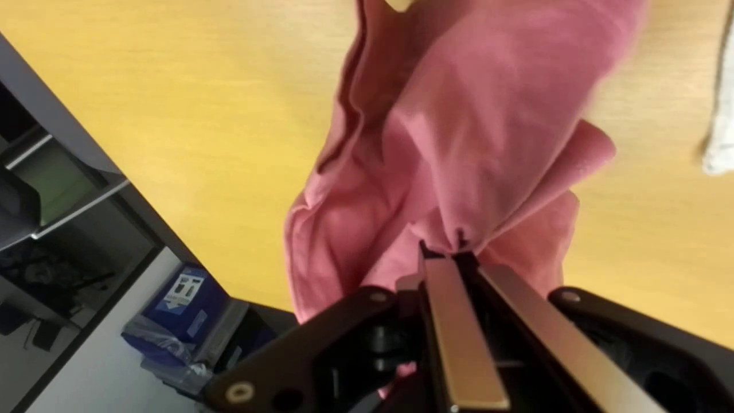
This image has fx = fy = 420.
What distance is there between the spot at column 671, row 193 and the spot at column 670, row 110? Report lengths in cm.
~6.5 cm
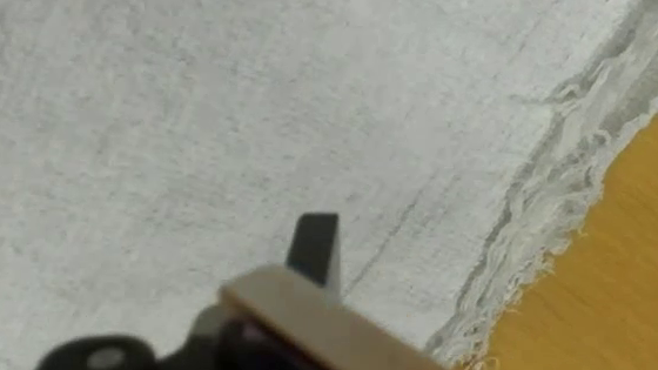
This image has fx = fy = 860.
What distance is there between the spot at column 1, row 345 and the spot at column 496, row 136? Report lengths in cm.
~19.0 cm
